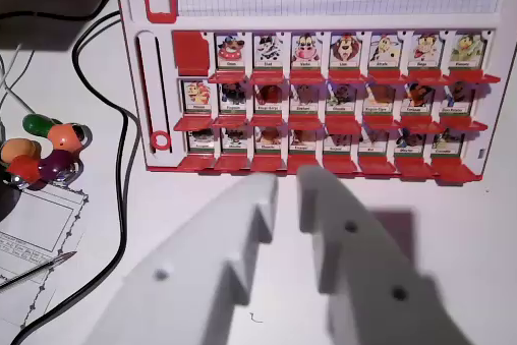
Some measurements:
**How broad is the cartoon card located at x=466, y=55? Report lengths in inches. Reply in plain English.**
Edge to edge, the cartoon card located at x=466, y=55 spans 0.9 inches.

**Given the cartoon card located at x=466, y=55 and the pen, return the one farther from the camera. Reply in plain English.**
Given the cartoon card located at x=466, y=55 and the pen, the farther one from the lens is the pen.

